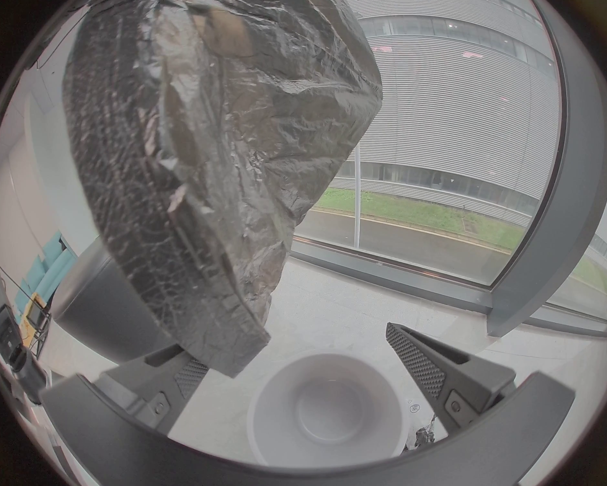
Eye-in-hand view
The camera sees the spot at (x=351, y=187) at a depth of 49.2 cm.
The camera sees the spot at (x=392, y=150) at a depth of 36.2 cm.
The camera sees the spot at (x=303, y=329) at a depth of 49.8 cm.
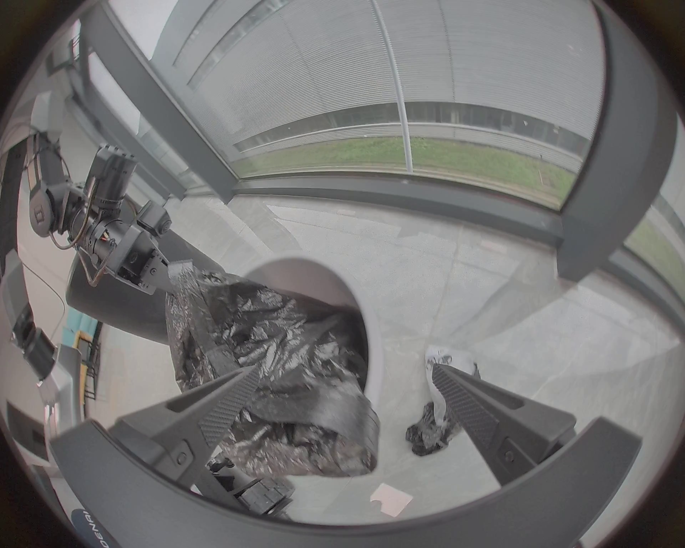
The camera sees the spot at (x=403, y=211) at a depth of 49.1 cm.
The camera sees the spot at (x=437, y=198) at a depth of 41.9 cm.
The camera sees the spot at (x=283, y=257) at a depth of 22.5 cm.
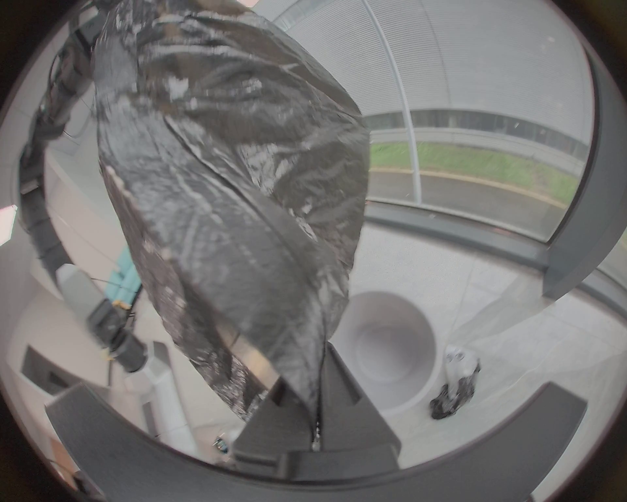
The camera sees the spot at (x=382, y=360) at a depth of 40.9 cm.
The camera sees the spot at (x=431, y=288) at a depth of 45.3 cm.
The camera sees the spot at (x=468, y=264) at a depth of 42.1 cm.
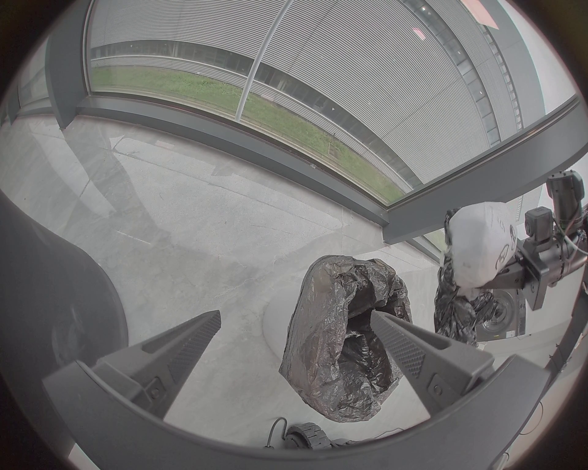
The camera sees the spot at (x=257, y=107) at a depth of 36.8 cm.
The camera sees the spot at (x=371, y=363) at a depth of 22.4 cm.
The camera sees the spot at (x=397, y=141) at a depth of 39.8 cm.
